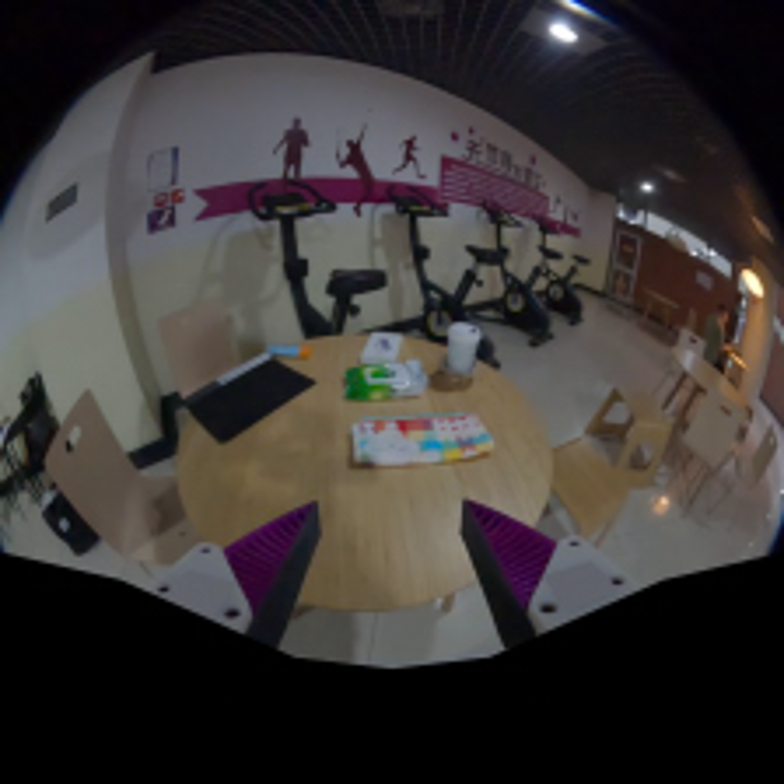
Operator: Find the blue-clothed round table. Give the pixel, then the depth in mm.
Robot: blue-clothed round table not visible
